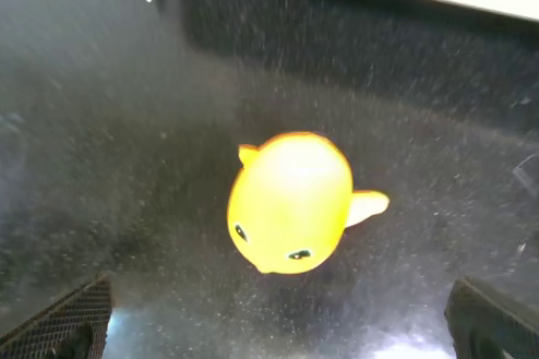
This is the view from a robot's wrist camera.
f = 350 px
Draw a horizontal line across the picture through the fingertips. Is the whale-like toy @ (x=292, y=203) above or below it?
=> above
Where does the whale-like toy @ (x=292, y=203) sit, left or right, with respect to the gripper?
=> right
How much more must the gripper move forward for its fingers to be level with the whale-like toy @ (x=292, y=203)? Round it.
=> 0.07 m
